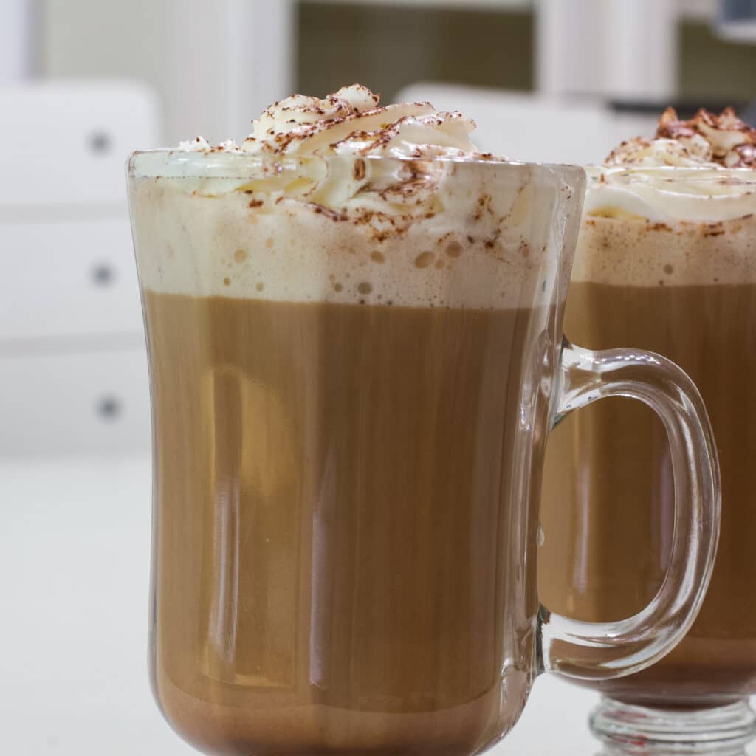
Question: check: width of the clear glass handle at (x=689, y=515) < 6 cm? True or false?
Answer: True.

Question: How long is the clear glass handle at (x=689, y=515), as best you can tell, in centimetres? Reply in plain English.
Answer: close to 5.8 cm

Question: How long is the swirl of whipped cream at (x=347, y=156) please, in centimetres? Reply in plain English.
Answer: 5.5 cm.

